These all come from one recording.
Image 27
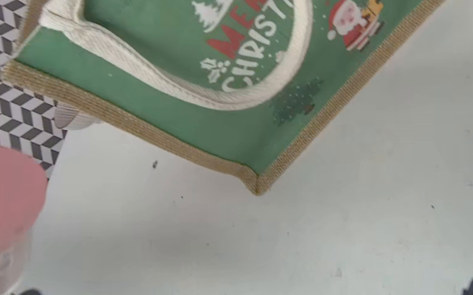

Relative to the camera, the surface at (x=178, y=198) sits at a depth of 19 inches.
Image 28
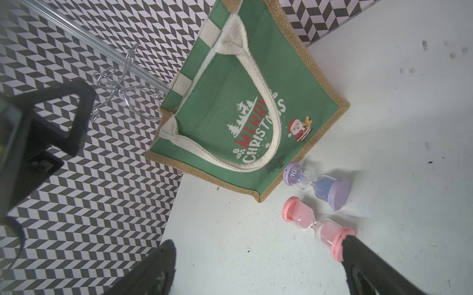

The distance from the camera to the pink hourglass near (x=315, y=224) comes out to 10 inches.
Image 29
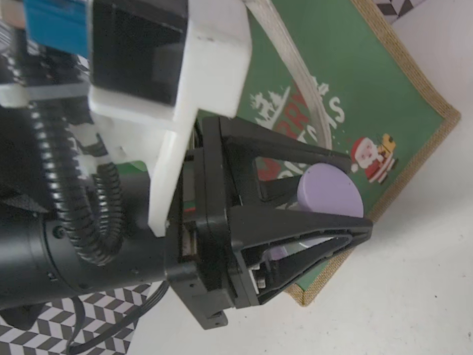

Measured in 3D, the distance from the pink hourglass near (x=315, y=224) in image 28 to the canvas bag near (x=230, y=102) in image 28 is 8 inches.
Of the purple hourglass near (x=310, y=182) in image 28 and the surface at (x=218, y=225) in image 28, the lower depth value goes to the purple hourglass near (x=310, y=182) in image 28.
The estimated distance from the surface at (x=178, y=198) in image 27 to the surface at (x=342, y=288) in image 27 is 8 inches.
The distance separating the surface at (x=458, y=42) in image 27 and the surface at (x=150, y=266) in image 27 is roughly 14 inches.
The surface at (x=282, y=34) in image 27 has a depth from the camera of 12 inches.
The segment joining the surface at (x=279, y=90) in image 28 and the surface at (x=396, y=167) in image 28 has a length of 7 inches.
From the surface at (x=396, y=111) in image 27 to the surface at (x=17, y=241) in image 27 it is 11 inches.
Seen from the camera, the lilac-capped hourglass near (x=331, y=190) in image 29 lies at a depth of 8 inches.
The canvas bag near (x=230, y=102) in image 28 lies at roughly 9 inches from the camera.
